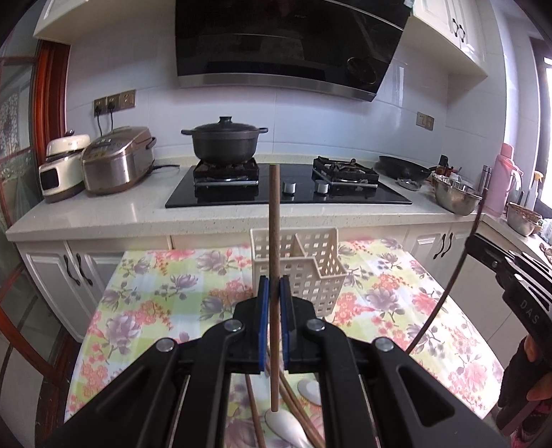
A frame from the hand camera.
the spot at (212, 110) camera depth (inches) = 34.5
depth reading for the spot at (171, 130) (inches) = 34.5
the spot at (117, 184) camera depth (inches) = 23.5
the spot at (125, 253) camera depth (inches) = 19.3
closer to camera (the spot at (385, 318) vs the spot at (228, 351)) = spot at (228, 351)
camera range to the spot at (333, 231) (inches) = 14.5
spatial distance the spot at (171, 130) to the spot at (117, 184) (inches) = 16.3
